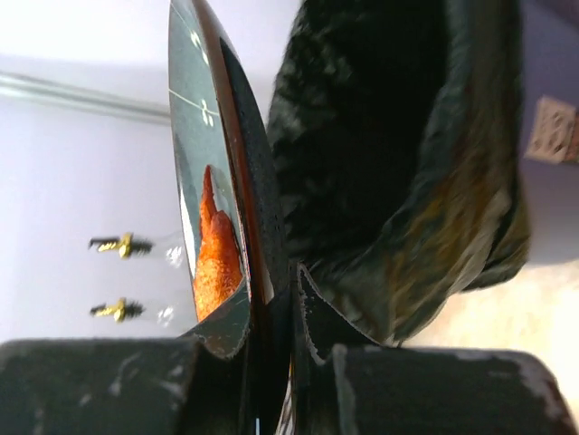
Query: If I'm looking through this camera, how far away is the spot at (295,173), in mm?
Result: 361
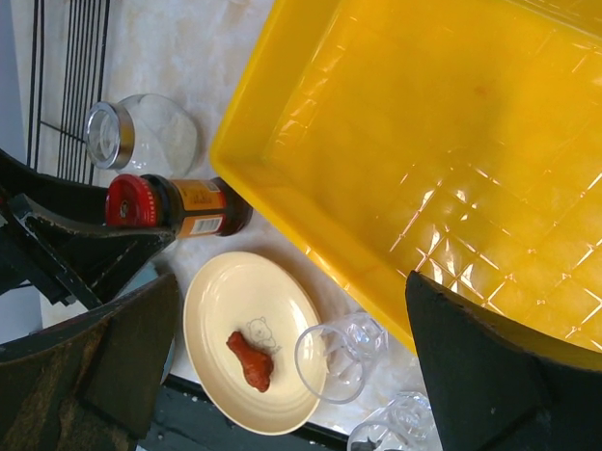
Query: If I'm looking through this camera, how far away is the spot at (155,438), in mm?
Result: 549
